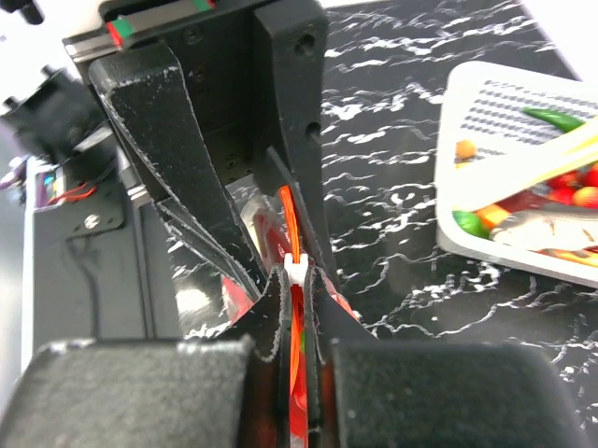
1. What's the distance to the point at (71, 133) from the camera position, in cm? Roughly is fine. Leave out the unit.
38
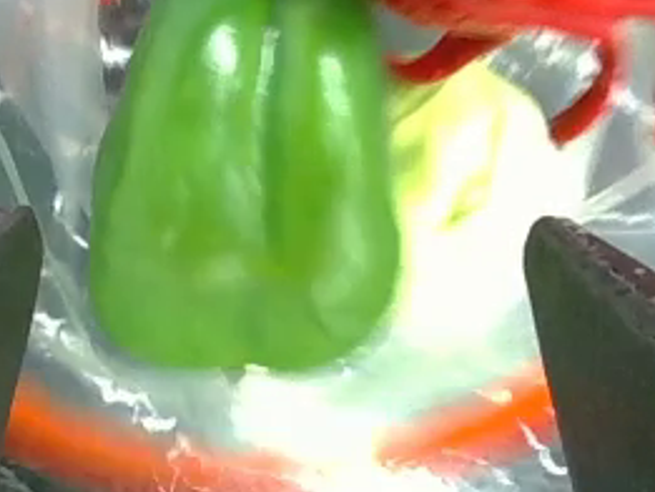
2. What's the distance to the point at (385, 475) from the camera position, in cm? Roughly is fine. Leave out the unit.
36
